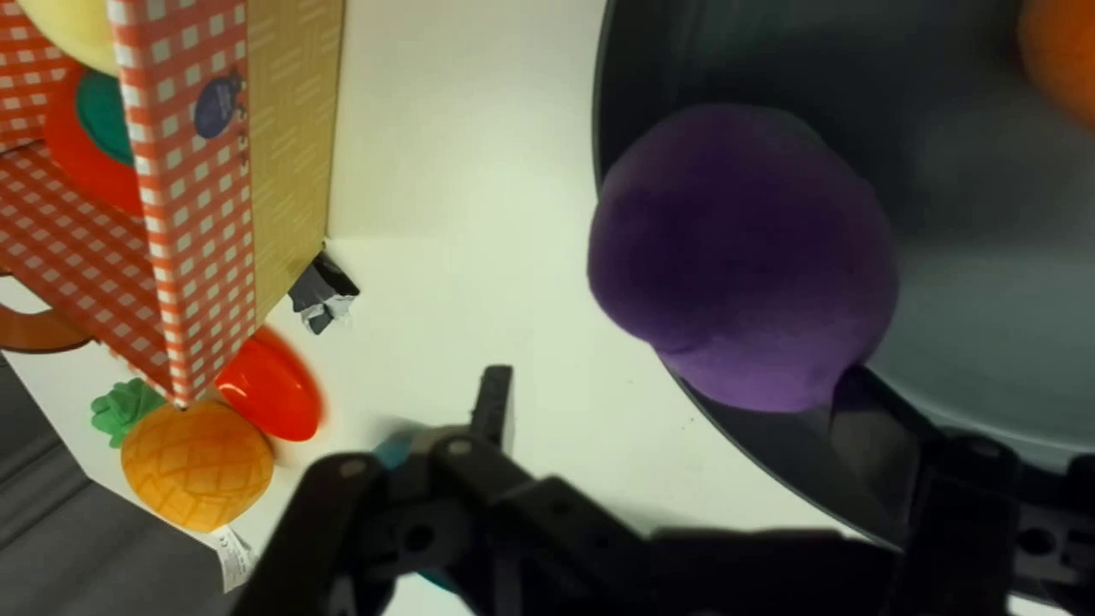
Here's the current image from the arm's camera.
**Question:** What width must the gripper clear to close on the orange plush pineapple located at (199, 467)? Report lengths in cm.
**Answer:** 9.4cm

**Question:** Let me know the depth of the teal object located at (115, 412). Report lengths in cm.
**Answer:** 47.6cm

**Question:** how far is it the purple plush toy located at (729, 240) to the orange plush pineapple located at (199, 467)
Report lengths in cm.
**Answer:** 41.3cm

